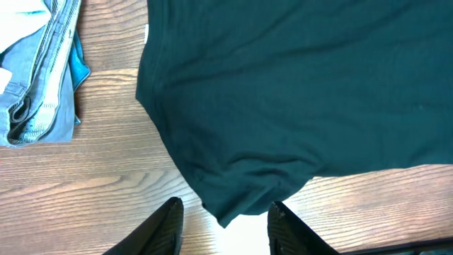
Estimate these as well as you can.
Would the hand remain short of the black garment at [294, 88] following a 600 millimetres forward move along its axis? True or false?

False

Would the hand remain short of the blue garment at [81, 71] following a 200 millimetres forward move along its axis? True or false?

True

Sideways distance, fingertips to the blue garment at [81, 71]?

My estimate is 196 millimetres to the left.

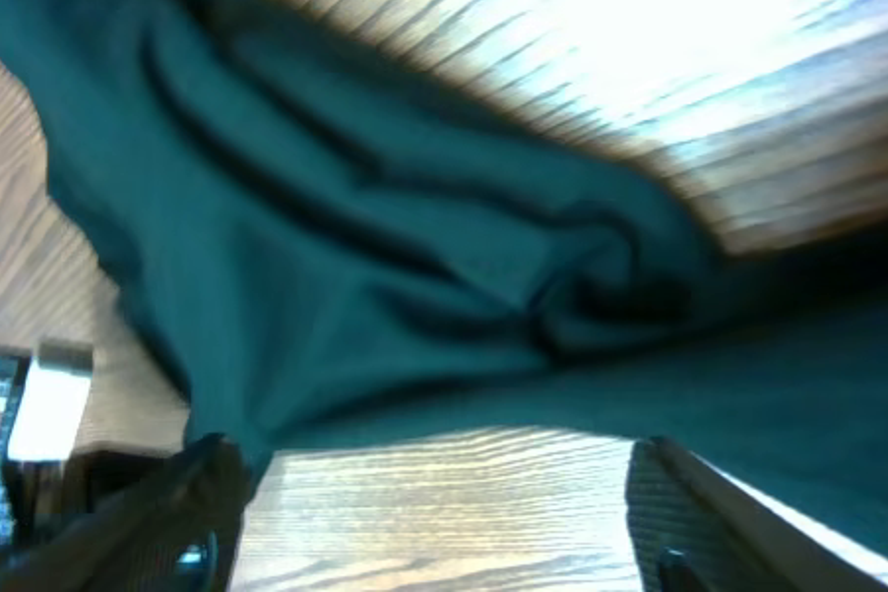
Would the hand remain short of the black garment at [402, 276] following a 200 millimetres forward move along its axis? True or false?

False

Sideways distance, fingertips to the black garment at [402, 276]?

My estimate is 12 millimetres to the left.

